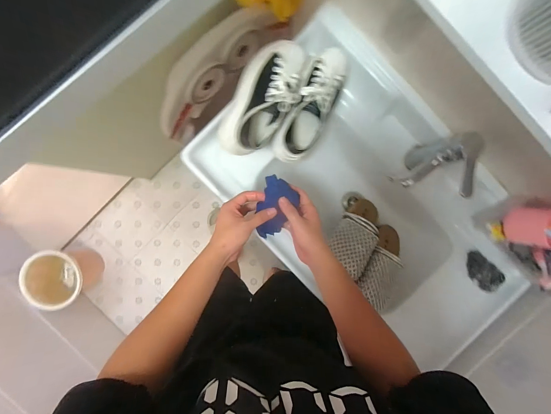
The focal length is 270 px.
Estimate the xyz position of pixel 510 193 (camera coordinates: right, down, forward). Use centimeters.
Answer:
(50.1, -3.0, 57.1)

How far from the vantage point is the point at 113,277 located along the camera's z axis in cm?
144.7

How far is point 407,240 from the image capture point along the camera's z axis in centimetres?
72.5

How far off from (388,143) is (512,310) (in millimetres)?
502

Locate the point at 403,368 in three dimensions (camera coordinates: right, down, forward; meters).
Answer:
(0.194, 0.244, 0.404)

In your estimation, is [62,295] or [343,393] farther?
[62,295]

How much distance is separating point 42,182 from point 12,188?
0.143 m

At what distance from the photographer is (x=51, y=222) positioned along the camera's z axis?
5.465 feet

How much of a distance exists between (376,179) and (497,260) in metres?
0.347

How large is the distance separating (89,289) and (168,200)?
0.661 meters

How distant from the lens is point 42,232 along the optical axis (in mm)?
1631

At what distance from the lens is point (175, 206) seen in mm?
1455

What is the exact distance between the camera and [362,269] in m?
0.662

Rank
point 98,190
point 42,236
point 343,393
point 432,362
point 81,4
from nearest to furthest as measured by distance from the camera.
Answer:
1. point 343,393
2. point 81,4
3. point 432,362
4. point 42,236
5. point 98,190

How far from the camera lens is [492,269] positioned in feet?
2.126

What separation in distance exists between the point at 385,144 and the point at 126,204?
131.1cm

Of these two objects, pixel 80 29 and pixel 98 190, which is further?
pixel 98 190

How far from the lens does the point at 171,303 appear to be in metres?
0.415

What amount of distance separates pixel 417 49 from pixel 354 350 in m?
0.549

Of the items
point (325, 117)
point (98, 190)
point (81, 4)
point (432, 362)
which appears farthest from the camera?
point (98, 190)

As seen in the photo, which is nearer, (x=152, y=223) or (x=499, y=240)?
(x=499, y=240)

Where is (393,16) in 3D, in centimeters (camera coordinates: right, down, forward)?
(21.9, -35.5, 49.9)

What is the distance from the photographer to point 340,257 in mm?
663
